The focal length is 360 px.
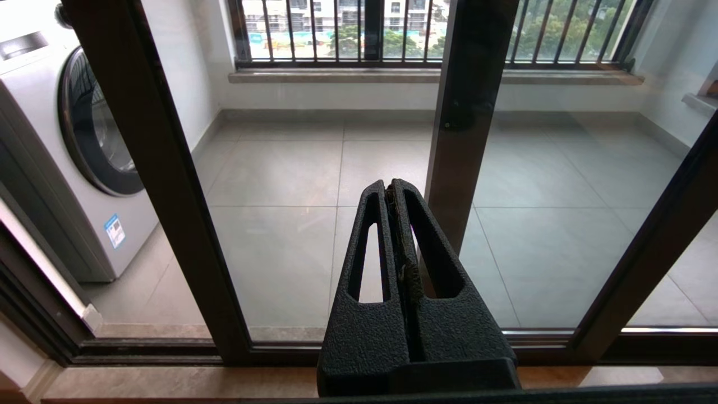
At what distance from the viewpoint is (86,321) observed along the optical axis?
1.071 metres

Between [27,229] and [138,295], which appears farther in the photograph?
[138,295]

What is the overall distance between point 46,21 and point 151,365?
96.8 centimetres

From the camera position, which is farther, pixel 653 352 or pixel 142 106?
pixel 653 352

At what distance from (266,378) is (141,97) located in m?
0.793

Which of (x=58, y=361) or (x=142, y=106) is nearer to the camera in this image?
(x=142, y=106)

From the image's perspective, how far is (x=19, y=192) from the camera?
1.014 meters

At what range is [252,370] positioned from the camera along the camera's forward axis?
100.2cm

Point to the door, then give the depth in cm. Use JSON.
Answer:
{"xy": [151, 168], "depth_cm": 59.6}

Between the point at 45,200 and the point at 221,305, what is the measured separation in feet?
2.197

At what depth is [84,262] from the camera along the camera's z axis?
119.0 cm

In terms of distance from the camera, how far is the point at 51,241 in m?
1.127

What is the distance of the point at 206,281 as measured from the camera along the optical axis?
77.2 cm

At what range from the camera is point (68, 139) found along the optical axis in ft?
3.247

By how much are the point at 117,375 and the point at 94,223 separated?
457 mm

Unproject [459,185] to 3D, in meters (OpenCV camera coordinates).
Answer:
(0.173, -0.030, 0.605)

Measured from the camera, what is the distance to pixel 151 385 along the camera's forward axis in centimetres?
96.1

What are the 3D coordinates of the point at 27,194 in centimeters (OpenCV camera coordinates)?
(-93.8, -2.4, 102.1)
